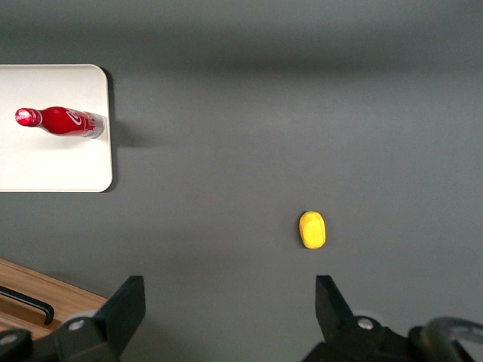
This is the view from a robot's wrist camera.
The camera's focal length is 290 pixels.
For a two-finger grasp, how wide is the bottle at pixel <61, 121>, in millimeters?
~48 millimeters
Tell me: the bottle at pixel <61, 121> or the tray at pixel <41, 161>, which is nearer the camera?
The bottle
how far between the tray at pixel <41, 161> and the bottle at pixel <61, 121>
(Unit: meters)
~0.197 meters
